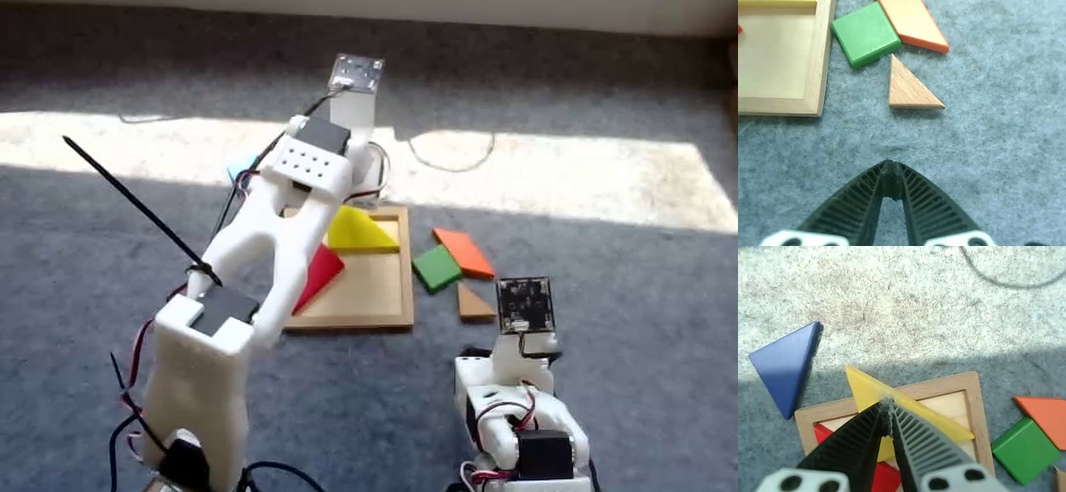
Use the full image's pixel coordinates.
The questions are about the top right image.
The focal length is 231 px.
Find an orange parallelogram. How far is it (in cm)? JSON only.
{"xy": [915, 23], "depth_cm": 15.4}
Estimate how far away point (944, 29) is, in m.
0.163
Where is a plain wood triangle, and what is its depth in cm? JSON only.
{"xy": [907, 89], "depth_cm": 14.4}
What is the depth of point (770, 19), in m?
0.163
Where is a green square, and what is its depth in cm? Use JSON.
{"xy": [866, 33], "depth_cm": 15.3}
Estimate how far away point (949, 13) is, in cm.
16.6
